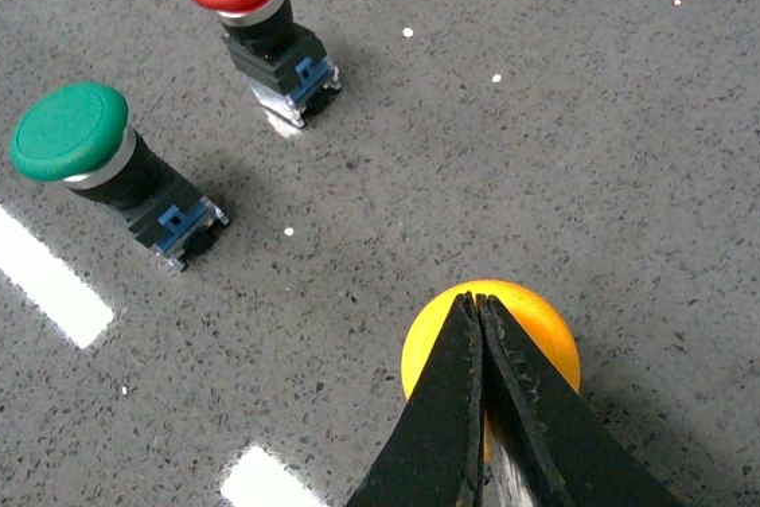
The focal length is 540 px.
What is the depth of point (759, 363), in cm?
18.3
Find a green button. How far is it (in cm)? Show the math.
Pixel: (65, 137)
Opposite edges: (11, 148), (127, 113)
Span in the image = √((127 - 11)² + (148 - 113)²) = 121 px
Physical span ≈ 3.8 cm
Distance from the camera = focal length · physical span / span in the image = 540 · 3.8 / 121 = 17.0 cm
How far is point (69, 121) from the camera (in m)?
0.174
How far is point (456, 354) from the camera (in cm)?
8.0
